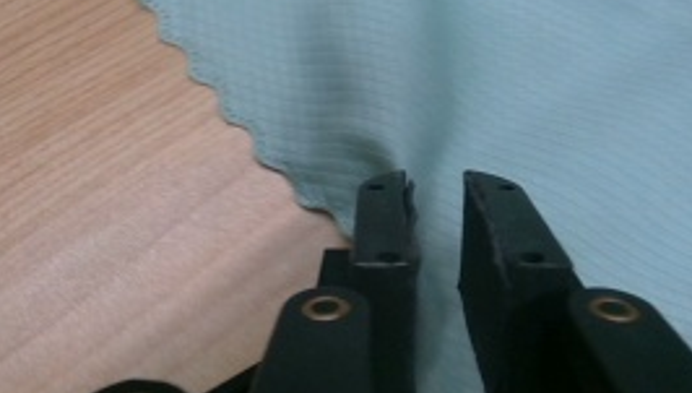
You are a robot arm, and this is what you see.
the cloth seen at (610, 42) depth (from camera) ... 0.130 meters.
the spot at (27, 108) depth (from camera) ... 0.131 meters.
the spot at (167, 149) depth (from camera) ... 0.128 meters.
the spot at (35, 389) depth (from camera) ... 0.112 meters.
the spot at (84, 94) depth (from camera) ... 0.133 meters.
